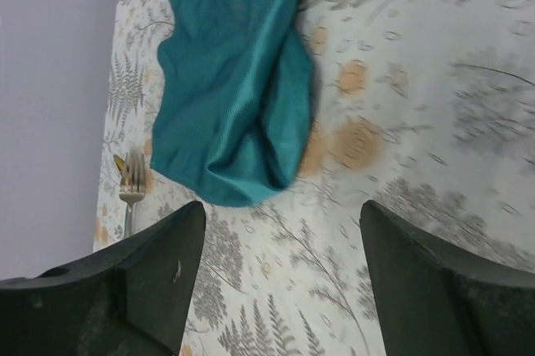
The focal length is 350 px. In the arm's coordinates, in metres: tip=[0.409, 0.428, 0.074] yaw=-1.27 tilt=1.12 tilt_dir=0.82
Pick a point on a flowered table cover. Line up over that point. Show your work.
Flowered table cover: pixel (468, 93)
Spot straight below the gripper: (367, 200)
Offset right in the picture ≈ 0.053 m
Offset up in the picture ≈ 0.050 m
Picture right, in the arm's axes = (cos(yaw), sin(yaw)) = (cos(-1.27), sin(-1.27)) = (0.296, -0.955)
Picture up, in the arm's axes = (-sin(yaw), cos(yaw)) = (0.955, 0.296)
Move = offset right * picture right + offset up * picture up = 0.053 * (0.296, -0.955) + 0.050 * (0.955, 0.296) = (0.063, -0.036) m
Target = tip + move = (0.409, 0.428) + (0.063, -0.036) = (0.472, 0.392) m
Length of the move = sqrt(0.063^2 + (-0.036)^2) = 0.073 m
Lined up to begin with (within 0.02 m)? 0.073 >= 0.02, so no
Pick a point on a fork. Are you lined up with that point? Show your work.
Fork: pixel (131, 188)
Spot straight below the gripper: (367, 200)
Offset right in the picture ≈ -0.301 m
Offset up in the picture ≈ -0.002 m
Picture right, in the arm's axes = (cos(yaw), sin(yaw)) = (cos(-1.27), sin(-1.27)) = (0.296, -0.955)
Picture up, in the arm's axes = (-sin(yaw), cos(yaw)) = (0.955, 0.296)
Move = offset right * picture right + offset up * picture up = -0.301 * (0.296, -0.955) + (-0.002) * (0.955, 0.296) = (-0.091, 0.287) m
Target = tip + move = (0.409, 0.428) + (-0.091, 0.287) = (0.318, 0.715) m
Length of the move = sqrt((-0.091)^2 + 0.287^2) = 0.301 m
Lined up (within 0.02 m)? 0.301 >= 0.02, so no
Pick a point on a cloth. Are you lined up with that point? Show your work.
Cloth: pixel (231, 121)
Spot straight below the gripper: (367, 200)
Offset right in the picture ≈ -0.074 m
Offset up in the picture ≈ 0.048 m
Picture right, in the arm's axes = (cos(yaw), sin(yaw)) = (cos(-1.27), sin(-1.27)) = (0.296, -0.955)
Picture up, in the arm's axes = (-sin(yaw), cos(yaw)) = (0.955, 0.296)
Move = offset right * picture right + offset up * picture up = -0.074 * (0.296, -0.955) + 0.048 * (0.955, 0.296) = (0.024, 0.085) m
Target = tip + move = (0.409, 0.428) + (0.024, 0.085) = (0.433, 0.513) m
Length of the move = sqrt(0.024^2 + 0.085^2) = 0.088 m
Lined up (within 0.02 m)? 0.088 >= 0.02, so no
